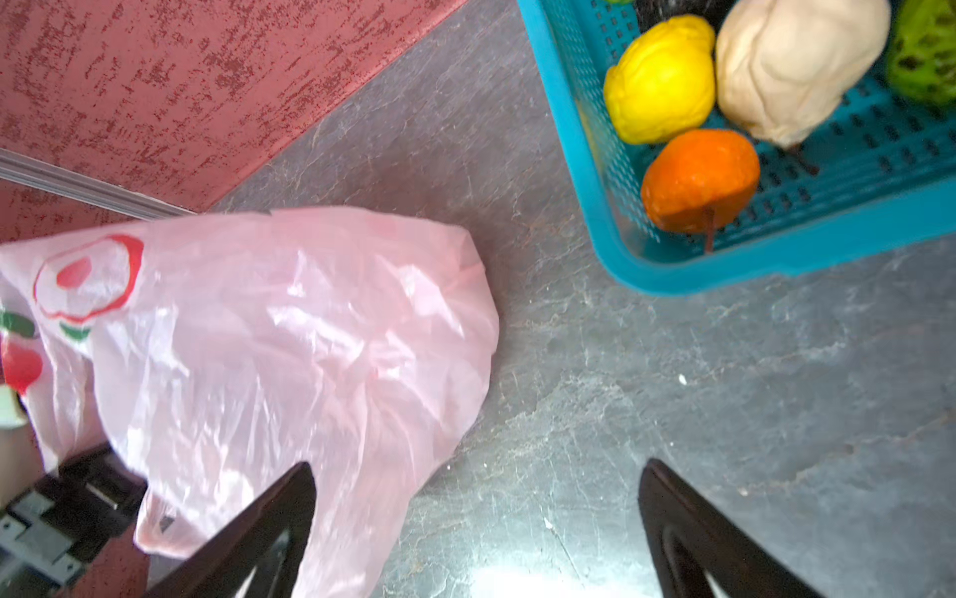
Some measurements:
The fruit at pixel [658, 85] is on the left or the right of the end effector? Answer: Right, that's it.
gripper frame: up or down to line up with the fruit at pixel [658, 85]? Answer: Move up.
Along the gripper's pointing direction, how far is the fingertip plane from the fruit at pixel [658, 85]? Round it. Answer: About 18 centimeters, forward only.
